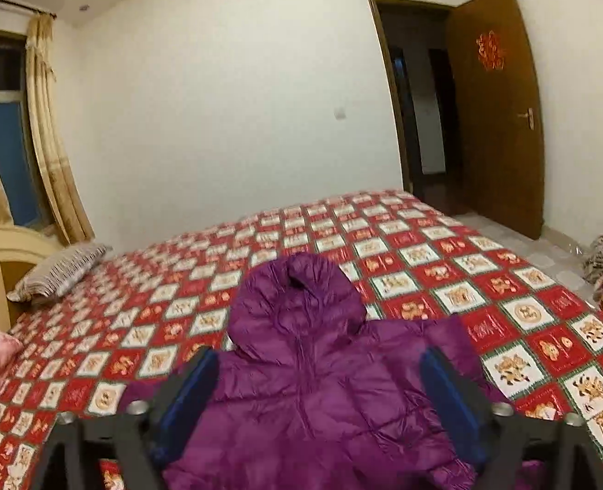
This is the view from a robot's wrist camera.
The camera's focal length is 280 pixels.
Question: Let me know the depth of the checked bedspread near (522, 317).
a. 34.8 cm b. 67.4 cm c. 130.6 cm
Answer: a

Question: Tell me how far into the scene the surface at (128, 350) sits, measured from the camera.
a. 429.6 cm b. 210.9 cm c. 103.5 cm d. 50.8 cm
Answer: d

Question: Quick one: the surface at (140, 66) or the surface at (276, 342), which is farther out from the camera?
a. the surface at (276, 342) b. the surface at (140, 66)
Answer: b

